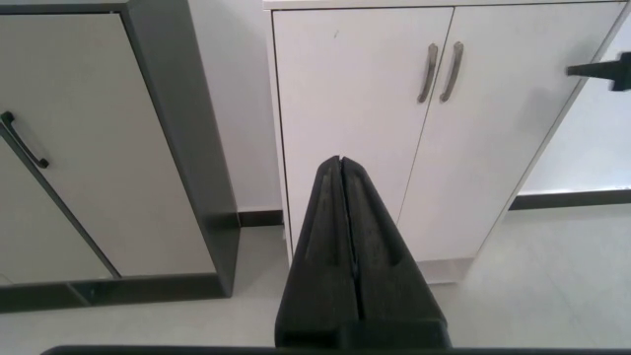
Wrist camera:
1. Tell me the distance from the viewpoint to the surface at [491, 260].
The surface at [491, 260] sits 0.961 metres from the camera.
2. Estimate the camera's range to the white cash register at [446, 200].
I can't find the white cash register in this picture.
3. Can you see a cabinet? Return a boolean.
True
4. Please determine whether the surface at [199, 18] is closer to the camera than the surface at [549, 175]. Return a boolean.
True
